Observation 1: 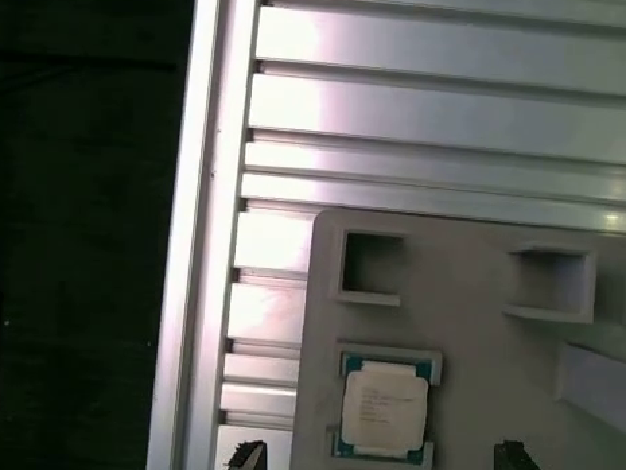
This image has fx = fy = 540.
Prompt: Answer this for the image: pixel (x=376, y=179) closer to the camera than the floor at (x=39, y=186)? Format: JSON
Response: {"result": true}

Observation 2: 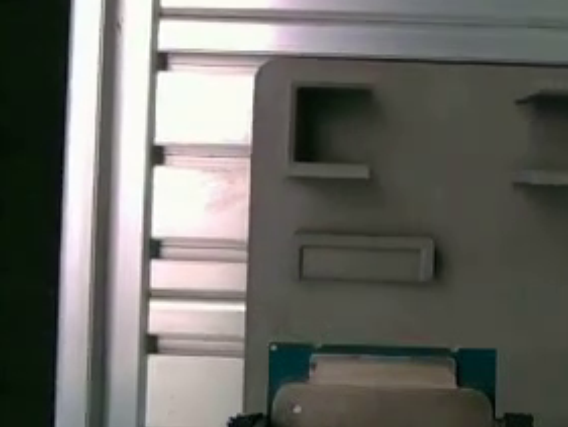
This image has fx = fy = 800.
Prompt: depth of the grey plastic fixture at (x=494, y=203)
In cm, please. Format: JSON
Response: {"result_cm": 32.8}

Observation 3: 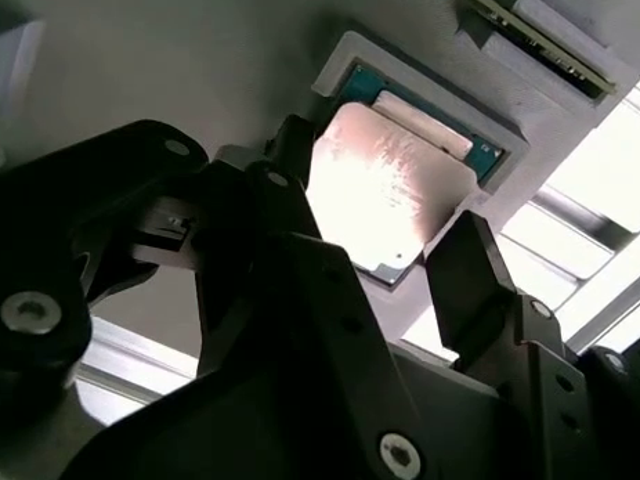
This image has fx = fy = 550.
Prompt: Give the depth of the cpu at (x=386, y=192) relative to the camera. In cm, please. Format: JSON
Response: {"result_cm": 15.0}

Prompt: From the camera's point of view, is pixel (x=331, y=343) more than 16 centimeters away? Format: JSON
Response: {"result": false}

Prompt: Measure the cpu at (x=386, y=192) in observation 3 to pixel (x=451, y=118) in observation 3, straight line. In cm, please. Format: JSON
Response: {"result_cm": 2.6}

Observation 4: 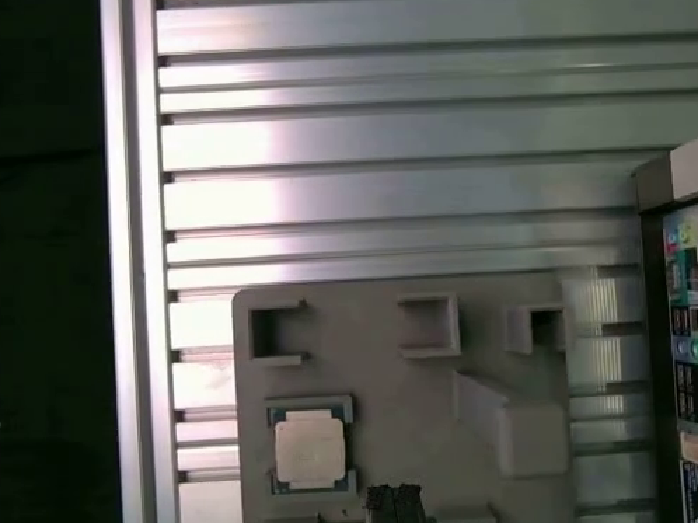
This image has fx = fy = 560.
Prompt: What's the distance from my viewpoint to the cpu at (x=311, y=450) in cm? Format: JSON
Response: {"result_cm": 34.0}

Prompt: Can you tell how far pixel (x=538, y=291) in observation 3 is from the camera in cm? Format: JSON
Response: {"result_cm": 19.2}

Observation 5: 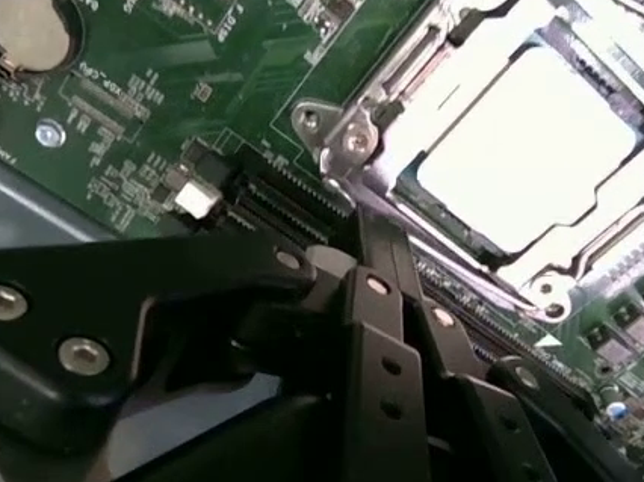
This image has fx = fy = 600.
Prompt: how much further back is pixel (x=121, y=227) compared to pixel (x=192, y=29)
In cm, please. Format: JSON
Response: {"result_cm": 2.7}

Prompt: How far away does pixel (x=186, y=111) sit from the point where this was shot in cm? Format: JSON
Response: {"result_cm": 16.0}

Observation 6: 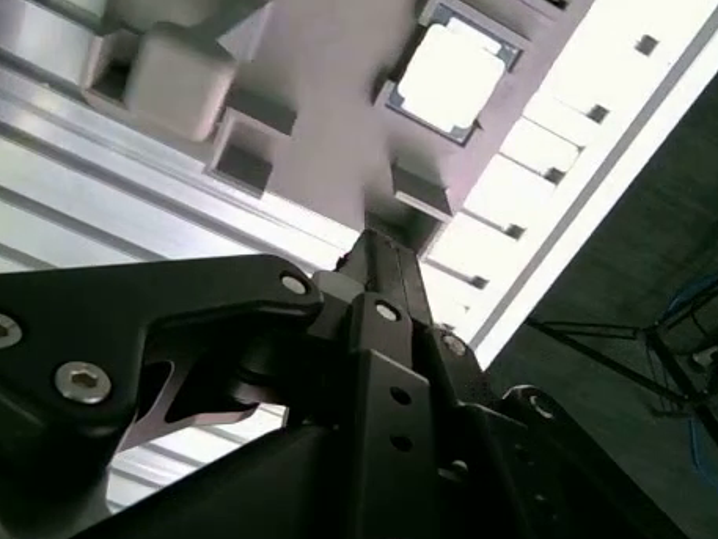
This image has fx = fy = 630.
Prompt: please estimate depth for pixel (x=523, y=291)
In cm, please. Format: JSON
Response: {"result_cm": 40.1}

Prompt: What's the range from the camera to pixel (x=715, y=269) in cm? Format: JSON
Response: {"result_cm": 133.1}

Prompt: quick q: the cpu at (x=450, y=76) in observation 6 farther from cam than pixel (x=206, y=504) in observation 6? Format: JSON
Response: {"result": true}

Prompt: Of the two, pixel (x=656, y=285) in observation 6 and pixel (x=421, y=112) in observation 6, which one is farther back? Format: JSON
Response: {"result": "pixel (x=656, y=285) in observation 6"}

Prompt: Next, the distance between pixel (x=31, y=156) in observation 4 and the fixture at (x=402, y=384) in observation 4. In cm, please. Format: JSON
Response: {"result_cm": 116.0}

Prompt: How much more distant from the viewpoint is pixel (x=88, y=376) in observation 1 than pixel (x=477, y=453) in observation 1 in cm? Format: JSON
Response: {"result_cm": 86.0}

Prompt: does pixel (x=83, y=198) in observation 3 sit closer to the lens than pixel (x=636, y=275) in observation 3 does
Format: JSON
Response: {"result": true}

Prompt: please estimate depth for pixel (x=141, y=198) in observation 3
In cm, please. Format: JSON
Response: {"result_cm": 9.8}

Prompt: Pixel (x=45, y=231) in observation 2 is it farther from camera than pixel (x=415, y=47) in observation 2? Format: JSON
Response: {"result": true}

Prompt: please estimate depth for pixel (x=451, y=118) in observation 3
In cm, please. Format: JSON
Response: {"result_cm": 14.0}

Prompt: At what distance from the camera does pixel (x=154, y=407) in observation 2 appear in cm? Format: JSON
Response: {"result_cm": 34.9}

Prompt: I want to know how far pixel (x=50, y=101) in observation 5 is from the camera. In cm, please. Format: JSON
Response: {"result_cm": 16.0}

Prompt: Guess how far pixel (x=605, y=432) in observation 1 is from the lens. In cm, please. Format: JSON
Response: {"result_cm": 28.0}

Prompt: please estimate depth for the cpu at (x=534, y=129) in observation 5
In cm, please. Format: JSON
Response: {"result_cm": 14.9}

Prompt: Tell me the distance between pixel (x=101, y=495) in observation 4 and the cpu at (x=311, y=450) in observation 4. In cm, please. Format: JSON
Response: {"result_cm": 103.1}

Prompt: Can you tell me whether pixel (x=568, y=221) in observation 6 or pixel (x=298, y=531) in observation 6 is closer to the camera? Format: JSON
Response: {"result": "pixel (x=298, y=531) in observation 6"}

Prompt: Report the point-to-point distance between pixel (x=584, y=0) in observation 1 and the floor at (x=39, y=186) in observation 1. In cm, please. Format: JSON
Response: {"result_cm": 114.6}

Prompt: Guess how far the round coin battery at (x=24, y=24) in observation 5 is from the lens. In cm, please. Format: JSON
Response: {"result_cm": 14.6}

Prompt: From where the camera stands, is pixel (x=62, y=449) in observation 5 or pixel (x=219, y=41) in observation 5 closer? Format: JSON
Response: {"result": "pixel (x=62, y=449) in observation 5"}

